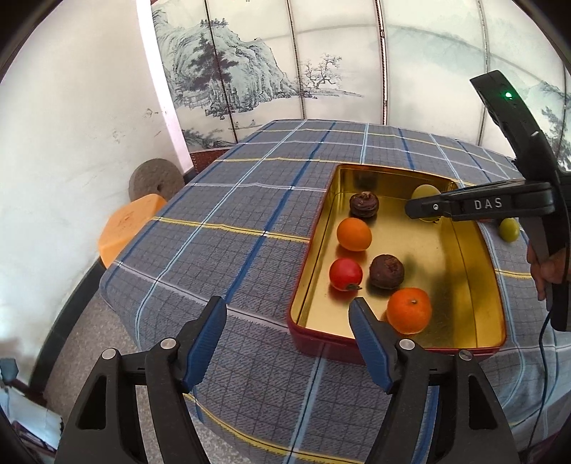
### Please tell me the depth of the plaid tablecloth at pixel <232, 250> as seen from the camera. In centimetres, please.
about 26.1 centimetres

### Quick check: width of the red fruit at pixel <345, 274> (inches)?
about 1.2 inches

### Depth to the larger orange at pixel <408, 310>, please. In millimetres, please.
about 143 millimetres

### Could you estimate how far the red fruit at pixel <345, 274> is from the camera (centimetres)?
about 18.2 centimetres

